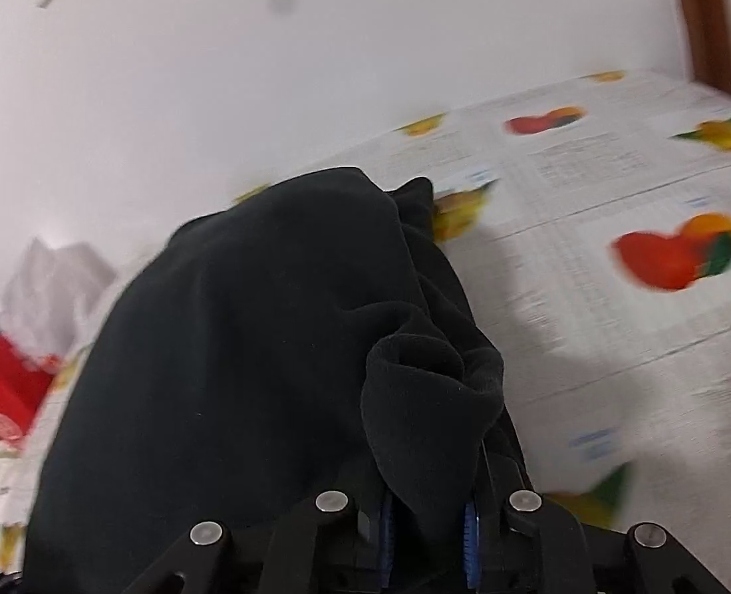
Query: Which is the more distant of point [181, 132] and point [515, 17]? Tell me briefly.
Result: Point [181, 132], by depth.
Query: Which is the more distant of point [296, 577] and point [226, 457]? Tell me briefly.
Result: Point [226, 457], by depth.
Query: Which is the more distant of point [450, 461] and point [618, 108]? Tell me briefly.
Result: Point [618, 108], by depth.
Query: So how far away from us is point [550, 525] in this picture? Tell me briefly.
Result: Its depth is about 6.5 cm.
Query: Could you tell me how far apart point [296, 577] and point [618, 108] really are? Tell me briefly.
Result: Looks like 44.1 cm.
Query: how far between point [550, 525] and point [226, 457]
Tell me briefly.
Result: About 13.3 cm.
